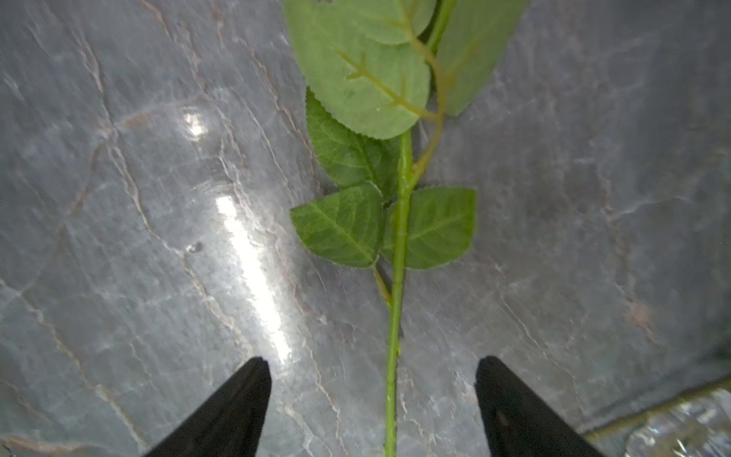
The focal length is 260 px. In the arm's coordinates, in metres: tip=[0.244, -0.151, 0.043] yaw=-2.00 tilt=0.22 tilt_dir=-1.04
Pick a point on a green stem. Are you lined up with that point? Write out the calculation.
Green stem: at (404, 159)
Where the gripper would land: (359, 313)
Gap right in the picture: about 0.019 m
Gap up in the picture: about 0.070 m
Picture right, in the arm's axes = (cos(yaw), sin(yaw)) = (cos(-2.00), sin(-2.00)) = (-0.416, -0.909)
Picture up, in the arm's axes = (-sin(yaw), cos(yaw)) = (0.909, -0.416)
Move = gap right * picture right + gap up * picture up = 0.019 * (-0.416, -0.909) + 0.070 * (0.909, -0.416) = (0.056, -0.046) m
Goal = tip + move = (0.244, -0.151) + (0.056, -0.046) = (0.300, -0.197) m
Distance to move = sqrt(0.056^2 + (-0.046)^2) = 0.072 m
Lined up (within 0.02 m)? 0.072 >= 0.02, so no
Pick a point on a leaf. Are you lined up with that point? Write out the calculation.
Leaf: at (442, 211)
Where the gripper would land: (359, 313)
Gap right in the picture: about 0.036 m
Gap up in the picture: about 0.049 m
Picture right, in the arm's axes = (cos(yaw), sin(yaw)) = (cos(-2.00), sin(-2.00)) = (-0.416, -0.909)
Picture up, in the arm's axes = (-sin(yaw), cos(yaw)) = (0.909, -0.416)
Move = gap right * picture right + gap up * picture up = 0.036 * (-0.416, -0.909) + 0.049 * (0.909, -0.416) = (0.030, -0.053) m
Goal = tip + move = (0.244, -0.151) + (0.030, -0.053) = (0.274, -0.204) m
Distance to move = sqrt(0.030^2 + (-0.053)^2) = 0.061 m
Lined up (within 0.02 m)? 0.061 >= 0.02, so no
